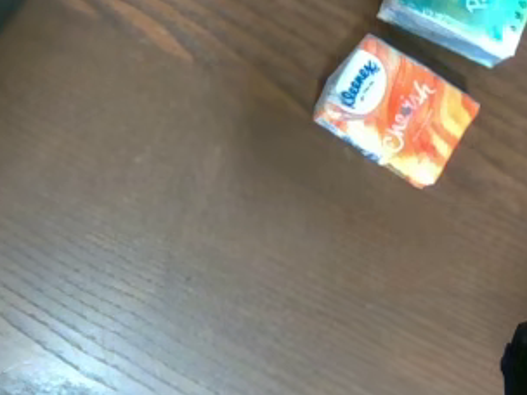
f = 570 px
Q: 0.04 meters wide hole, the orange pack pass or not
A. Yes
B. No
A: B
Q: What's the distance from my viewpoint to the orange pack?
A. 0.154 meters
B. 0.080 meters
C. 0.577 meters
D. 0.298 meters
A: D
